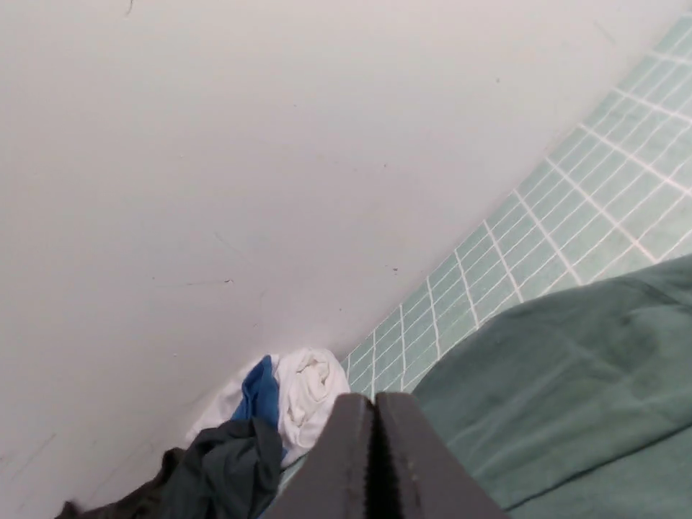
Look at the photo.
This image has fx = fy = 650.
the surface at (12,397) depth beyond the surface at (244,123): 16 cm
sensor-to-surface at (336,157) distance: 77 cm
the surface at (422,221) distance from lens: 79 cm
